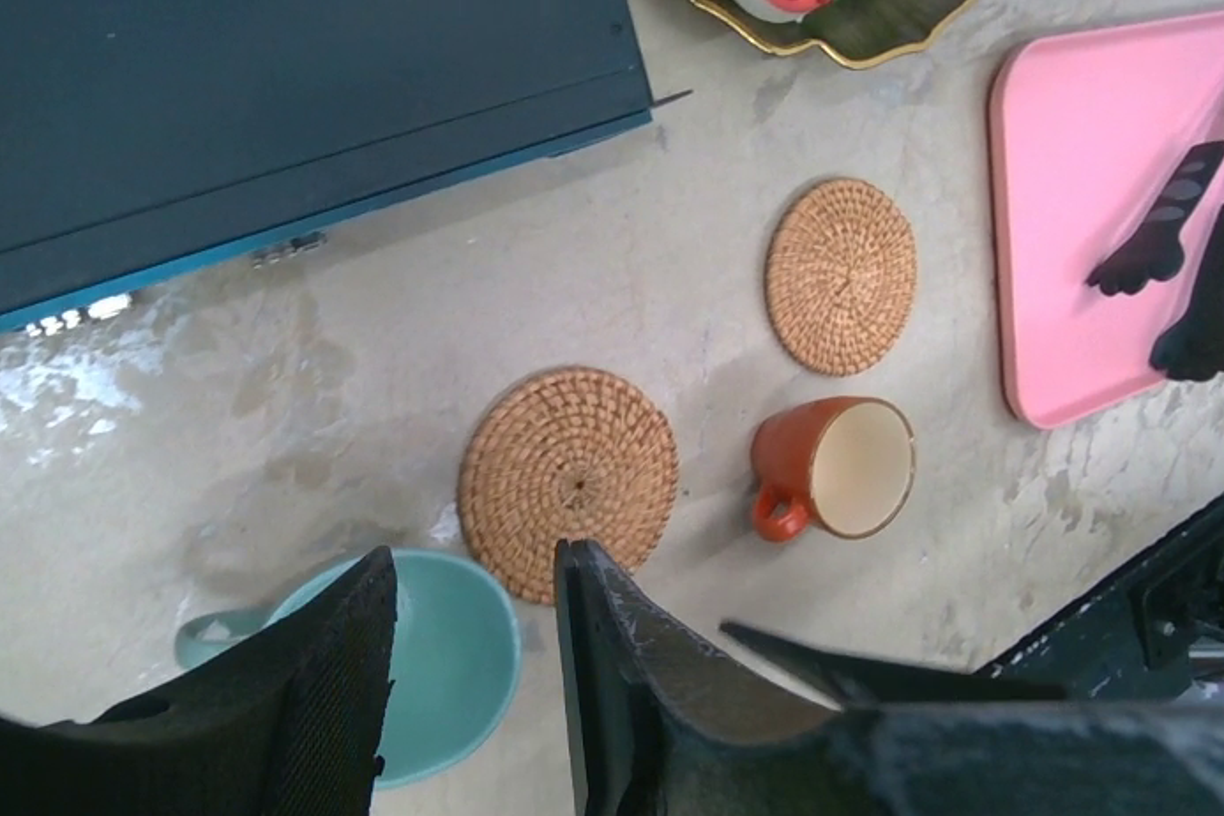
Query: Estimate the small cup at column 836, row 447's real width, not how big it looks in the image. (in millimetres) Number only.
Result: 71
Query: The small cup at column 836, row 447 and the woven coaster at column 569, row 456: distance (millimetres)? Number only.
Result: 117
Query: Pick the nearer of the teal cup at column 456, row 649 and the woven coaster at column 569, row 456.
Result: teal cup
